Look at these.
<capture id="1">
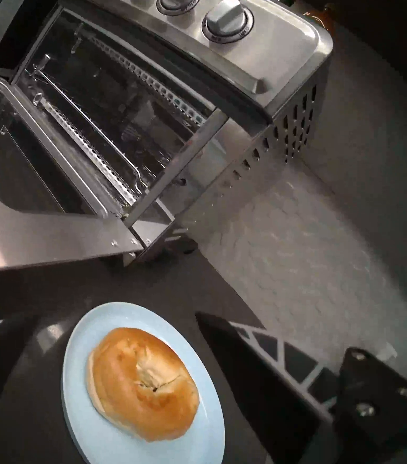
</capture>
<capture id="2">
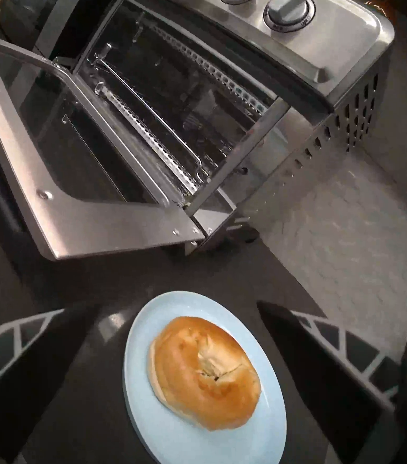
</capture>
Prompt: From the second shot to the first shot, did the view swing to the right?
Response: Yes

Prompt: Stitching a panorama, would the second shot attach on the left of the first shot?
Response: Yes

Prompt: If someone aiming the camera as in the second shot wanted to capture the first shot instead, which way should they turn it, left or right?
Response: Right

